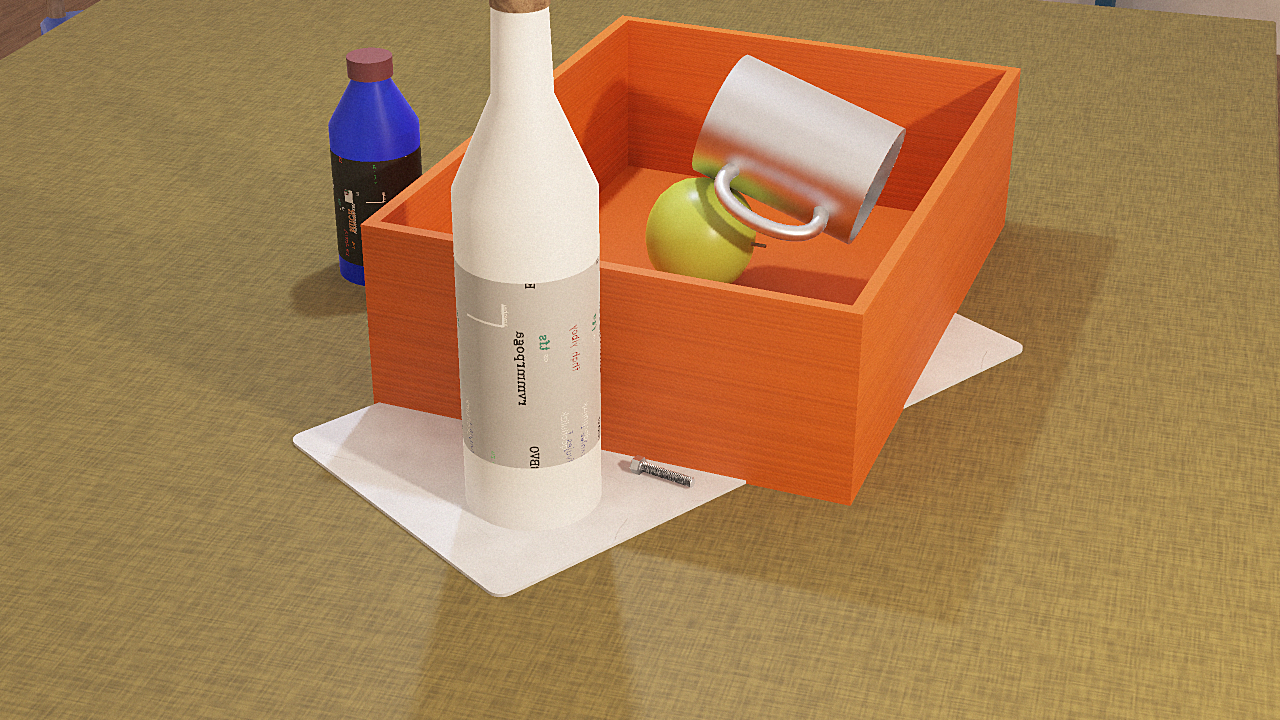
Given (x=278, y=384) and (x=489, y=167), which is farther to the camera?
(x=278, y=384)

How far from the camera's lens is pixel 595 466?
1043 millimetres

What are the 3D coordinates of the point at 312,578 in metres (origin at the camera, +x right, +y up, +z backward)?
(-0.172, -0.115, -1.000)

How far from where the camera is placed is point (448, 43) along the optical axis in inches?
67.91

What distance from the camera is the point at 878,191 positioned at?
1.27 metres

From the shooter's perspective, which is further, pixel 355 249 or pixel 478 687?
pixel 355 249

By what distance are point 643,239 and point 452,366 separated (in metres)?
0.28

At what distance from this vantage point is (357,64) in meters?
1.24

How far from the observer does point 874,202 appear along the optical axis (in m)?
1.27

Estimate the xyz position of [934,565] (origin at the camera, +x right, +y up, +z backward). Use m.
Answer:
(0.156, -0.109, -1.012)

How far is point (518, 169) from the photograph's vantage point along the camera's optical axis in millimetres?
943

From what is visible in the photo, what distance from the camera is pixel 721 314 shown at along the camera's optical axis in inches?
40.80

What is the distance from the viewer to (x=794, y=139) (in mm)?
1206

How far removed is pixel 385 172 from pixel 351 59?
7.6 cm

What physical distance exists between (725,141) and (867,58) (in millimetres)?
193

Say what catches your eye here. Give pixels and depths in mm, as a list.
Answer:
- bolt (659,471): 1077 mm
- bottle (527,292): 965 mm

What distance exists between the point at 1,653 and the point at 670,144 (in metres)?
0.68
